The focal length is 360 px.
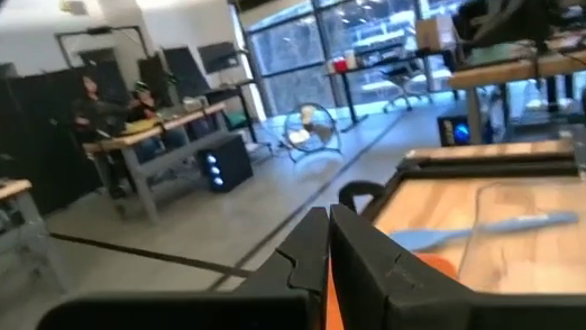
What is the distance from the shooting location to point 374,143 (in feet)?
13.30

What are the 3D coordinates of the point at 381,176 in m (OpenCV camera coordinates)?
(0.762, 0.100, 3.136)

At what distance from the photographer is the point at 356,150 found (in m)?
3.98

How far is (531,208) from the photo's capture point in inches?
21.79

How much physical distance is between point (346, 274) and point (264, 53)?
19.826ft

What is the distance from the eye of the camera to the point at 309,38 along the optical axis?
5396mm

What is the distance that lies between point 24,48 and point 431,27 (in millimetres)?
4438

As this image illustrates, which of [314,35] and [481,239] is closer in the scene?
[481,239]

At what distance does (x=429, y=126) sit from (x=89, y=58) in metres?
4.21

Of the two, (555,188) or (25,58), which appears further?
(25,58)

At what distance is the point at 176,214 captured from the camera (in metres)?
3.62

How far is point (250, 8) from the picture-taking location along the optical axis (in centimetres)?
569.8

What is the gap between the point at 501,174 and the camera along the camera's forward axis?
26.64 inches

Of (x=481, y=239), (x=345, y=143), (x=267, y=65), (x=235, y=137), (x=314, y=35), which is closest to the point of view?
(x=481, y=239)

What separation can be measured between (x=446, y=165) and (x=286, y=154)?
3852 mm

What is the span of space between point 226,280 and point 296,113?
8.133 ft

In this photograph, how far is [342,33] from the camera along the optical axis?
512.4cm

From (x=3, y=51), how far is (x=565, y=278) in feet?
16.98

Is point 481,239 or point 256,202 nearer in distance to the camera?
point 481,239

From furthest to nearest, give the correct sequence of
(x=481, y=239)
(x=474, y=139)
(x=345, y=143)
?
(x=345, y=143), (x=474, y=139), (x=481, y=239)

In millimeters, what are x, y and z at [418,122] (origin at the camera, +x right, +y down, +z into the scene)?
(1495, -504, 4309)

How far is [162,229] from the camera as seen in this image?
11.049 feet

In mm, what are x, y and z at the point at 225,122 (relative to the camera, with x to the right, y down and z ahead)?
(-847, -528, 4553)
